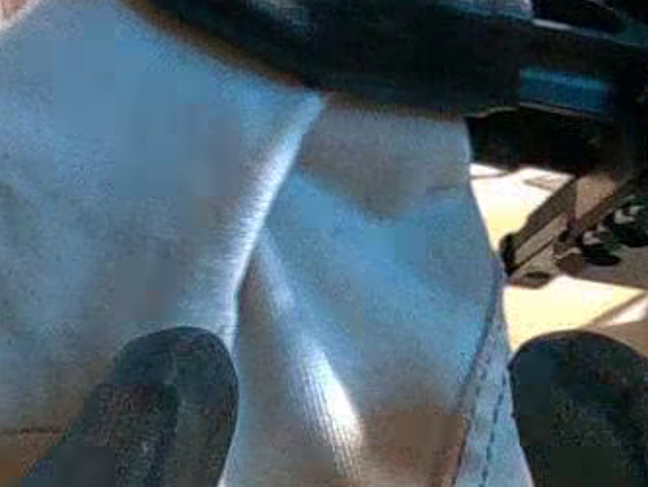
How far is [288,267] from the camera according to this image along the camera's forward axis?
12.0 cm

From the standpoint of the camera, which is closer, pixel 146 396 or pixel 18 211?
pixel 146 396

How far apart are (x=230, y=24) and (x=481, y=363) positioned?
0.207ft

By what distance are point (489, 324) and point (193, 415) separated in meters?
0.059

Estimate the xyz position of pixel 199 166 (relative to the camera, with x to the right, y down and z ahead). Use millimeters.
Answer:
(-19, -11, 120)

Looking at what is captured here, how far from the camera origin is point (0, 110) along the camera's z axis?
0.126m

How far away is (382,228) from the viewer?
0.123m

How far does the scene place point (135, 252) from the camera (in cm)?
12.0

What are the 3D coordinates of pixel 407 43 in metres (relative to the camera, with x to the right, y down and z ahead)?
(0.012, -0.028, 0.114)

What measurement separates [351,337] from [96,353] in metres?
0.039

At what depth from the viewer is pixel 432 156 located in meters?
0.121

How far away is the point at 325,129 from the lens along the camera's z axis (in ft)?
0.398

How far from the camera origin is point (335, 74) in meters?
0.117

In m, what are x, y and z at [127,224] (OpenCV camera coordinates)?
(-0.030, -0.003, 0.121)

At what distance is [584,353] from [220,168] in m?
0.059

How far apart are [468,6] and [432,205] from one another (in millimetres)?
29

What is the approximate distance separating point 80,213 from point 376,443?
57 mm

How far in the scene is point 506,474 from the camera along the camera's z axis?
121mm

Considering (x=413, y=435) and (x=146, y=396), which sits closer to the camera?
(x=146, y=396)

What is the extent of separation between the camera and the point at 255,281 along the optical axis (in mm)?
118

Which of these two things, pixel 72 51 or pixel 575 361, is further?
pixel 72 51
